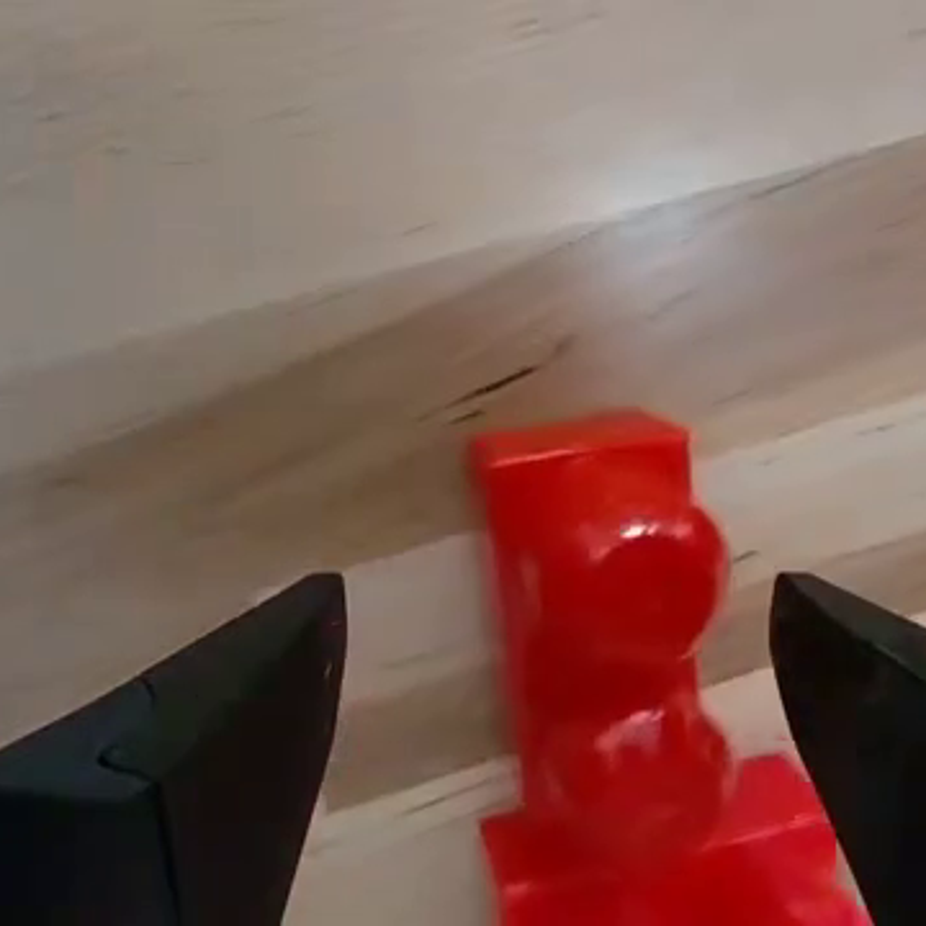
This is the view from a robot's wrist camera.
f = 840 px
<question>What's the sideways correction so the jaws line up with the red block located at (618,672)?</question>
<answer>It comes to 0.3 inches to the right.</answer>
<question>What's the distance from my viewpoint to the red block located at (618,672)?</question>
<answer>About 4.8 inches.</answer>
<question>Looking at this wrist-camera photo, should the end effector go up or down to be pointed right at the red block located at (618,672)?</question>
<answer>Go down.</answer>
